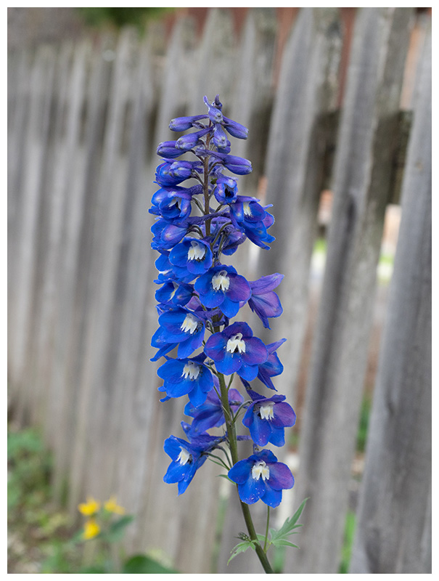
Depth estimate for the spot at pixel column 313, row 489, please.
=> 108.0 centimeters
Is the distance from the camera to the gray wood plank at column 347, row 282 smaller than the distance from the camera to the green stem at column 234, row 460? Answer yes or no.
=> No
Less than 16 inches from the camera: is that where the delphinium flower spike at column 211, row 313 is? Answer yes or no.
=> No
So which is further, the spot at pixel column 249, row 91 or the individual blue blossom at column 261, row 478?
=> The spot at pixel column 249, row 91
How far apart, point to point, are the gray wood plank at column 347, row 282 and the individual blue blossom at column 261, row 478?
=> 47.1 centimeters
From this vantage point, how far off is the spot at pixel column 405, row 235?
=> 96.7 centimeters
